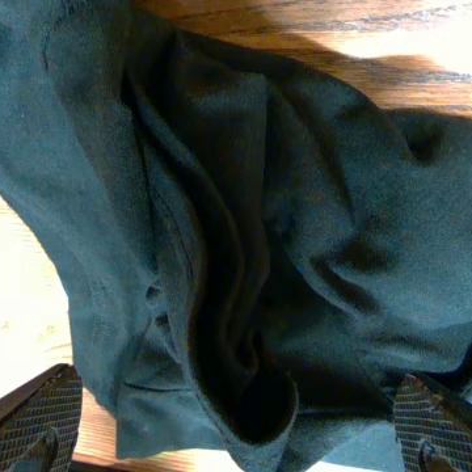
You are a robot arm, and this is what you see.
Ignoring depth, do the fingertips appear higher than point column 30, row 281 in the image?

No.

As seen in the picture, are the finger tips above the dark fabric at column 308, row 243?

No.

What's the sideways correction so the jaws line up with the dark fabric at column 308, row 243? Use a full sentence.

Measured sideways from the fingers, the position of the dark fabric at column 308, row 243 is 0.9 inches to the right.

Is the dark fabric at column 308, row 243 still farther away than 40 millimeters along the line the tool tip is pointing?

Yes.

